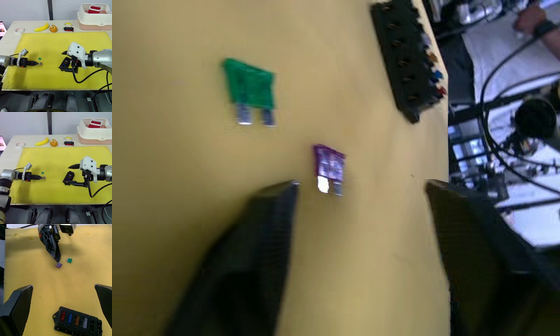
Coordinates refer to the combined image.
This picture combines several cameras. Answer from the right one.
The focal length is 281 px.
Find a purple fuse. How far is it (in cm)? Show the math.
Pixel: (329, 167)
Edge pixels: (329, 147), (329, 193)
Span in pixels = 193 - 147 = 46 px
Real span ~ 2.1 cm
Distance = focal length * real span / span in pixels = 281 * 2.1 / 46 = 12.8 cm
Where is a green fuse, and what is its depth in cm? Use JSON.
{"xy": [250, 86], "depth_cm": 9.6}
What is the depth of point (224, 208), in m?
0.078
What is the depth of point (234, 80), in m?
0.091
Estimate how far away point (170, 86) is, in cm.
7.5
